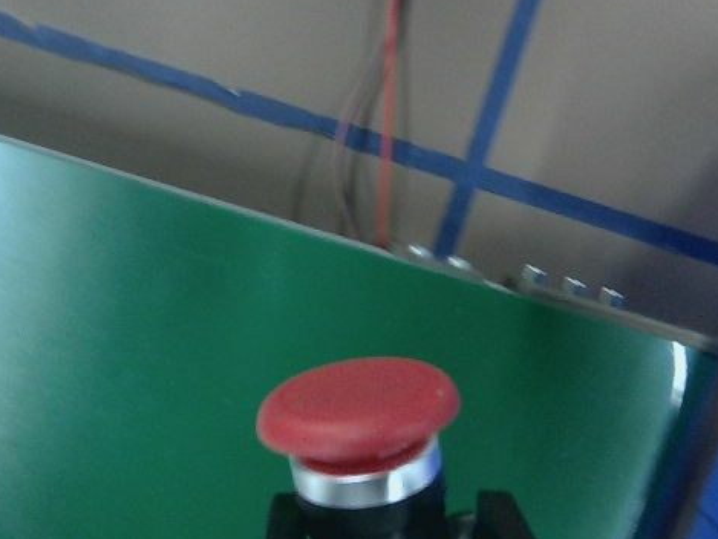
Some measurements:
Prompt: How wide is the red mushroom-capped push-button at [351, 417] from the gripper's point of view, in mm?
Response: My estimate is 43 mm.

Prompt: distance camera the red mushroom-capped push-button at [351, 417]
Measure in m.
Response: Looks like 0.143 m.

